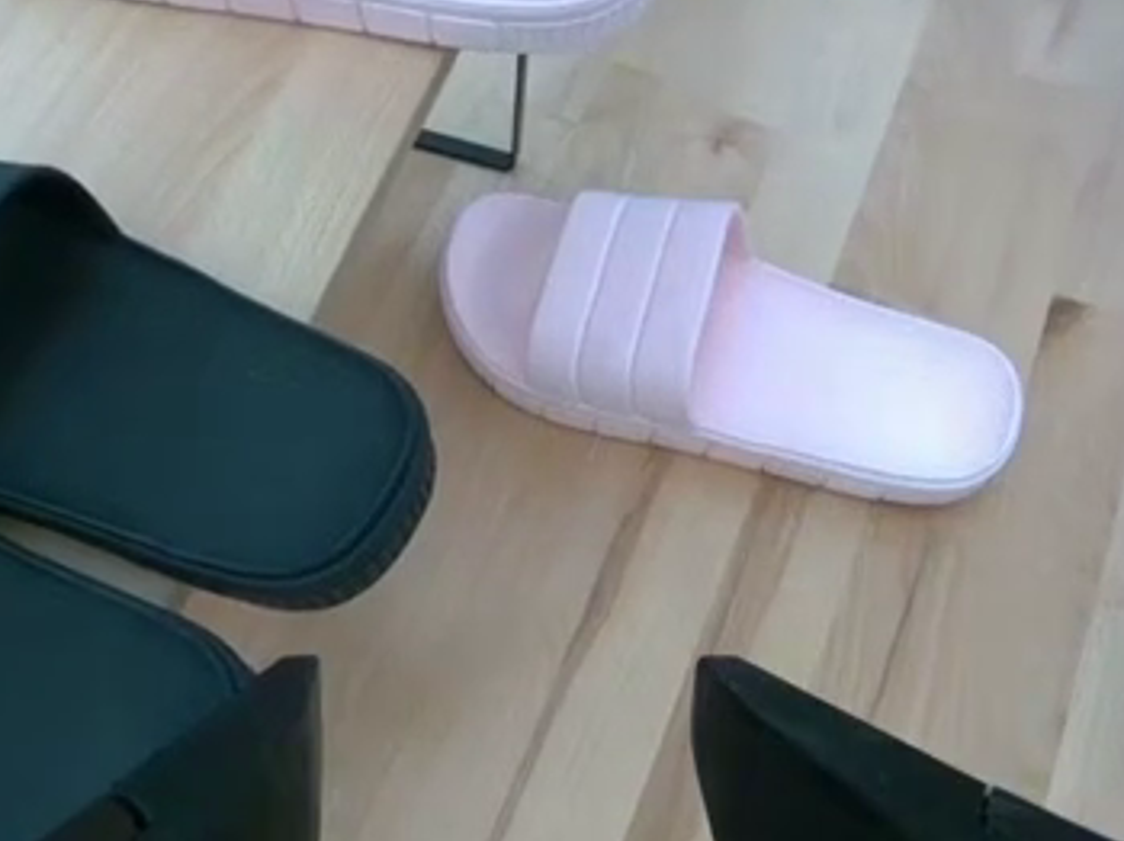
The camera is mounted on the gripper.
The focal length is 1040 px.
Teleop here, how wide is the resting pink slide at column 643, row 335 so I can set the jaws?
3.5 inches.
will need to grip the pink strap at column 643, row 248, how wide is it
2.7 inches.
Looking at this picture, how long is the resting pink slide at column 643, row 335?
9.7 inches.
